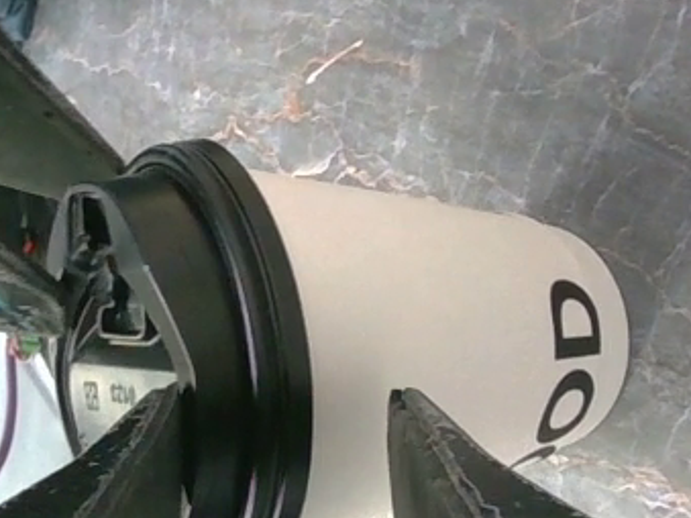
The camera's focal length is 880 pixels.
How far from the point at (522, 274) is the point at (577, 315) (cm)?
approximately 2.0 cm
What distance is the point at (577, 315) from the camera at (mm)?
approximately 202 mm
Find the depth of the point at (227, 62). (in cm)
approximately 37.5 cm
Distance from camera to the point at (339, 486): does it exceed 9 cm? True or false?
true
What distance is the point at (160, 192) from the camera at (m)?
approximately 0.156 m
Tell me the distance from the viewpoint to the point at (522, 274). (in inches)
approximately 7.5 in
